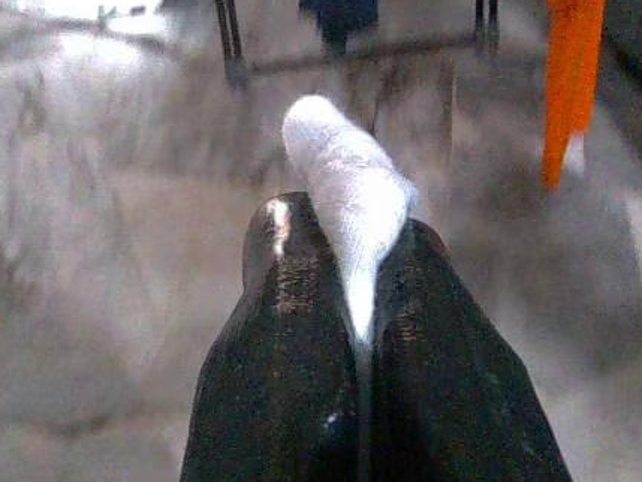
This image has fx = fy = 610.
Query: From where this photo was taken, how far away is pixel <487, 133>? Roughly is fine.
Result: Estimated at 117 centimeters.
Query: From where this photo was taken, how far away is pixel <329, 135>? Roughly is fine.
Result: Estimated at 8 centimeters.
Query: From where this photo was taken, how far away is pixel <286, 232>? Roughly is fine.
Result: Estimated at 8 centimeters.
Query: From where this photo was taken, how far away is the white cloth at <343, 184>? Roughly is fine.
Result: Estimated at 8 centimeters.
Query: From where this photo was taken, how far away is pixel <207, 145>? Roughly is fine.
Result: Estimated at 115 centimeters.
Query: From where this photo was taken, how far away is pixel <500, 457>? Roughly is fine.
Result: Estimated at 6 centimeters.
